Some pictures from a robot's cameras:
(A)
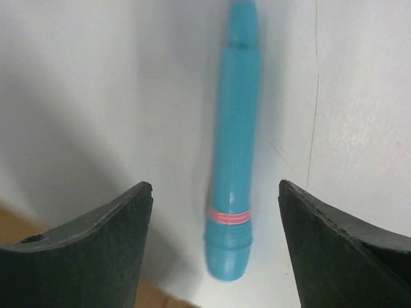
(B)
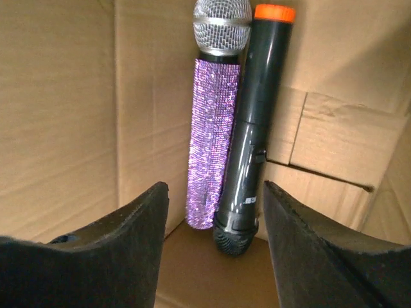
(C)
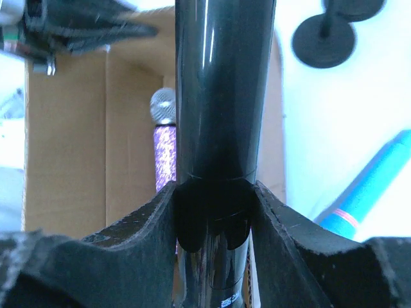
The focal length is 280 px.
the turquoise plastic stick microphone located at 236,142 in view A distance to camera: 22.3 centimeters
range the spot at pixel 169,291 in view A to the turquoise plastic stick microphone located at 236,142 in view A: 21.6 centimeters
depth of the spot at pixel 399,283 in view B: 4.3 centimeters
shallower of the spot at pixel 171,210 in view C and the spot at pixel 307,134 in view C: The spot at pixel 171,210 in view C
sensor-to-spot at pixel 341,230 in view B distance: 8.1 centimeters
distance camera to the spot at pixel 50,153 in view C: 27.6 centimeters
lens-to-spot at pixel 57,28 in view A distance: 27.6 centimeters
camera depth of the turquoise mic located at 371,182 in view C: 37.4 centimeters
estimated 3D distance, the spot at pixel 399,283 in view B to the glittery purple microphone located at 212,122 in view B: 22.5 centimeters
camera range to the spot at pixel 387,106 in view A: 21.1 centimeters
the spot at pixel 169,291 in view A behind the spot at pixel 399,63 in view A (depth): 13.0 centimeters
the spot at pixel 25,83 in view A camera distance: 30.5 centimeters
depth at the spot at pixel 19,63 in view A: 30.1 centimeters
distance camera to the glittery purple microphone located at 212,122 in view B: 26.1 centimeters
